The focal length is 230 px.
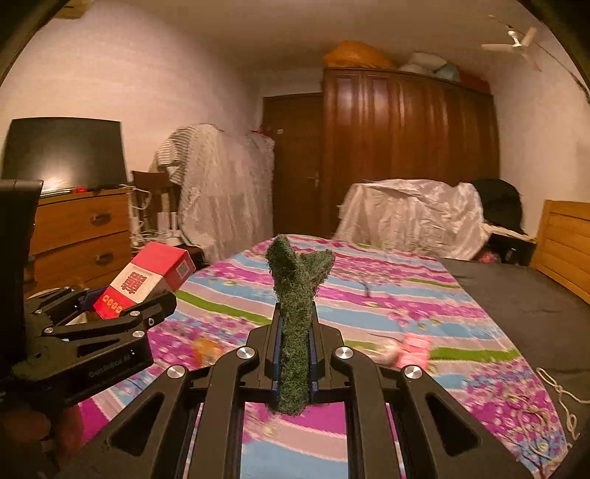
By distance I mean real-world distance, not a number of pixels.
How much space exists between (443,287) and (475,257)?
75.0 centimetres

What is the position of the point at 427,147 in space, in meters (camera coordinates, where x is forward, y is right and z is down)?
(1.693, 1.212, -0.979)

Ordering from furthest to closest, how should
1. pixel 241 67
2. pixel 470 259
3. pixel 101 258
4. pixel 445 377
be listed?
pixel 241 67 → pixel 470 259 → pixel 101 258 → pixel 445 377

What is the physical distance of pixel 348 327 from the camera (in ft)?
1.604

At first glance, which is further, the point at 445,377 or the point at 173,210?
the point at 173,210

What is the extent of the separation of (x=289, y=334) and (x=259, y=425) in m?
0.226

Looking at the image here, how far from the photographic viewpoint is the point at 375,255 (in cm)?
109.7

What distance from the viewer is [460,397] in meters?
0.246

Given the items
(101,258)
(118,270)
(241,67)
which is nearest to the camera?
(101,258)

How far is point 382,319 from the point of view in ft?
1.724

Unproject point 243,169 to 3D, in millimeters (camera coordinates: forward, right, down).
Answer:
(1913, -485, -749)

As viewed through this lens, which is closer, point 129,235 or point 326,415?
point 326,415

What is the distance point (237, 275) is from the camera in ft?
2.329

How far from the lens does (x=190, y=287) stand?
57.9 cm

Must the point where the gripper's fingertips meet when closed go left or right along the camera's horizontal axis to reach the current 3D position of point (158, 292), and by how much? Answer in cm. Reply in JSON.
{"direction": "left", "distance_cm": 11.5}

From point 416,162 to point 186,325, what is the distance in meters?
2.132

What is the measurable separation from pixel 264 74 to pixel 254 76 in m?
0.140

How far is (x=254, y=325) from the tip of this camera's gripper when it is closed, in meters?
0.364

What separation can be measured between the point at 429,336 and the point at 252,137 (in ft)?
8.760

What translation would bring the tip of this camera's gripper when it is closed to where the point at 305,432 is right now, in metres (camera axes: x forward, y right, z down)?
(0.088, 0.010, 0.188)

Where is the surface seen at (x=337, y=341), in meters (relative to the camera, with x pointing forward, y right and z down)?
(0.086, 0.016, 0.036)

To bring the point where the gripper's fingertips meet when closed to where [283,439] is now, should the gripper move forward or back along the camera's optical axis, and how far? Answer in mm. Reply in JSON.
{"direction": "forward", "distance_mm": 75}

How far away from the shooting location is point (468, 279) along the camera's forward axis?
0.816 m

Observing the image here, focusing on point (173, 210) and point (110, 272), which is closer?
point (110, 272)

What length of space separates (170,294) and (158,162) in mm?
1664

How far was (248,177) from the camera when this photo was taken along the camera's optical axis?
78.72 inches

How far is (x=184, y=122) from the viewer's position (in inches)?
59.99
